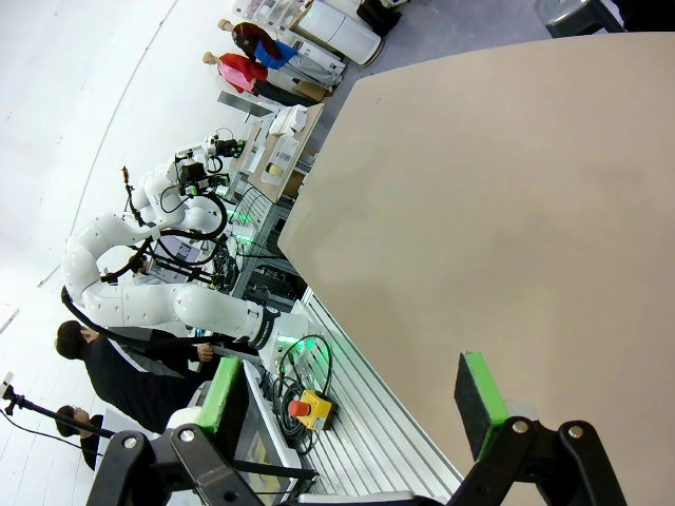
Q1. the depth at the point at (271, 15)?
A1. 153.3 in

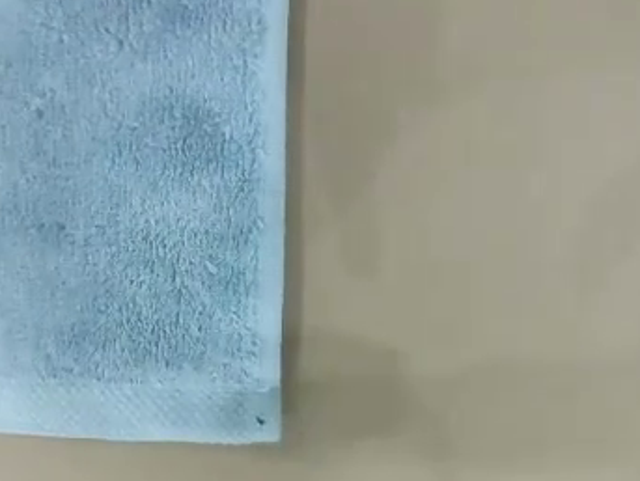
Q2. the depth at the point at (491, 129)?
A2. 6.8 in

